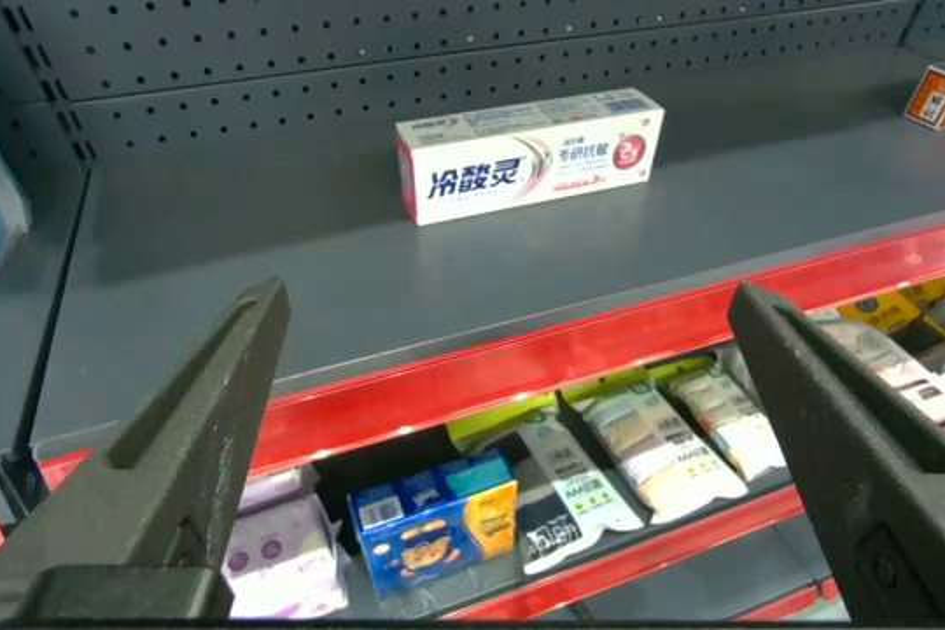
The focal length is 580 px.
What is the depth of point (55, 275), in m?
0.39
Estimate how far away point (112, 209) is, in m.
0.45
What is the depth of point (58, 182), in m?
0.48
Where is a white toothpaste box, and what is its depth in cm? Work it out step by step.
Pixel: (527, 156)
Endpoints: (525, 104), (540, 202)
Size in pixels = √((540 − 525)² + (202 − 104)²) = 99 px
Physical size ≈ 7.1 cm
Depth = focal length × physical size ÷ size in pixels = 580 × 7.1 ÷ 99 = 41.6 cm
